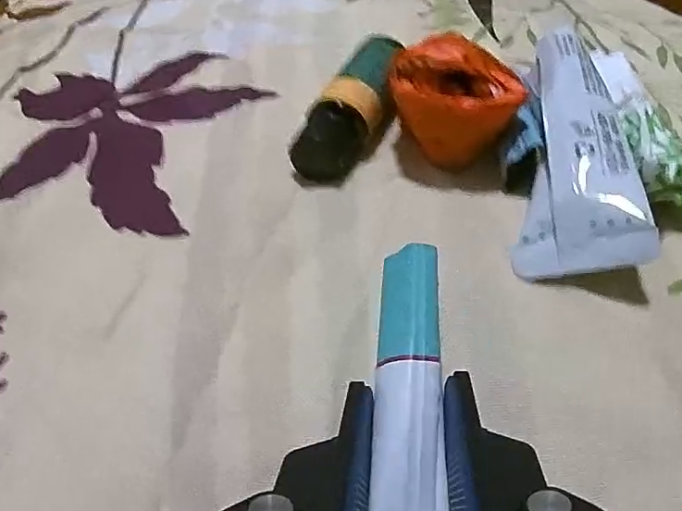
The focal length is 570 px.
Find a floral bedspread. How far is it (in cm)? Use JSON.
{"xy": [26, 290], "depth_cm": 14.8}
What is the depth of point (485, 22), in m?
0.28
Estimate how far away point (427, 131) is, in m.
0.18
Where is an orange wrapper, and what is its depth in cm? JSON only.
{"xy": [457, 97], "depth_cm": 18.1}
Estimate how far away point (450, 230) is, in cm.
17.5
